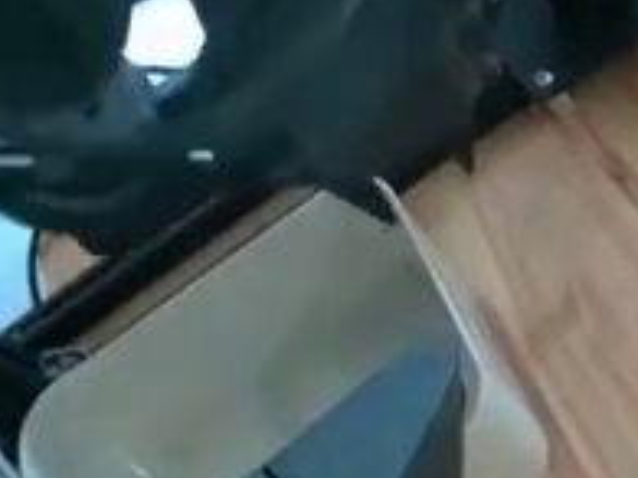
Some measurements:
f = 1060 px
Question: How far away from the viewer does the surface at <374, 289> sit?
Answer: 52.7 centimetres

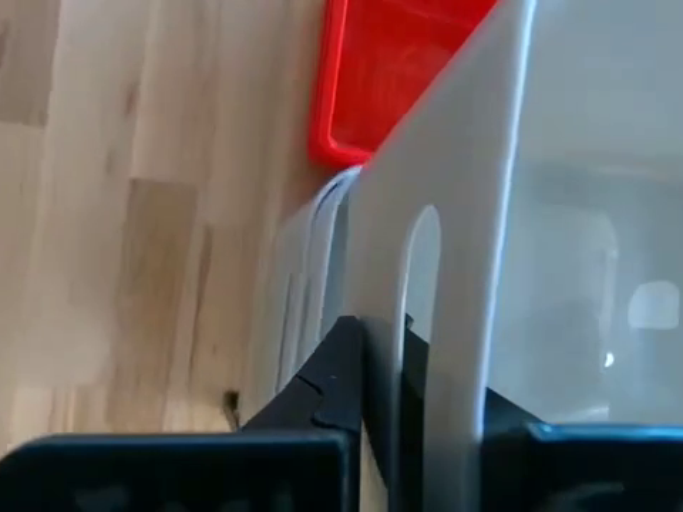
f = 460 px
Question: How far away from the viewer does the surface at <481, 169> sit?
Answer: 6.3 centimetres

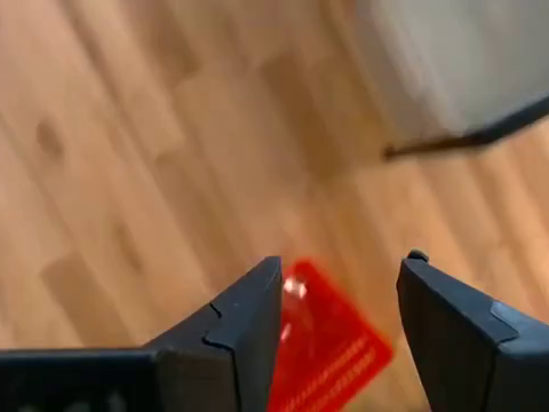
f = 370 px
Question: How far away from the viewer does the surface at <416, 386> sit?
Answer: 35.6 centimetres

